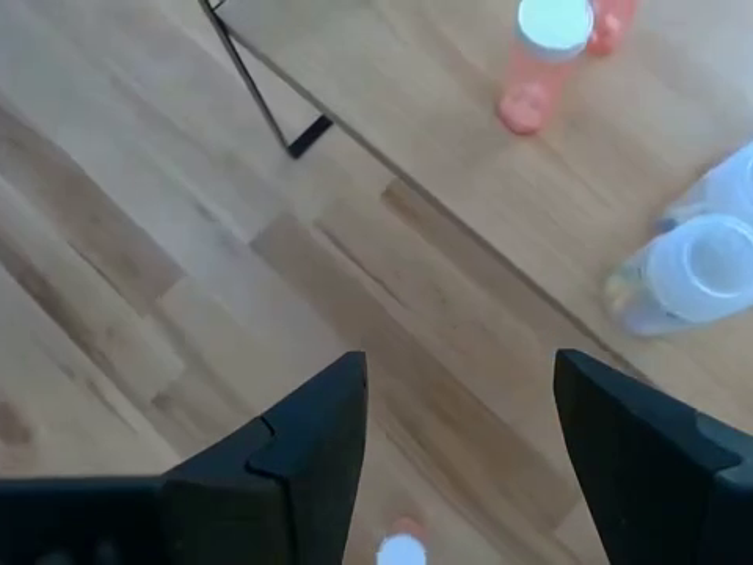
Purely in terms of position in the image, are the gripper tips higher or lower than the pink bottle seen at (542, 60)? lower
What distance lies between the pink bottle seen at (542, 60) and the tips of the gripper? about 12.4 centimetres
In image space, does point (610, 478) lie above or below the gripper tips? below
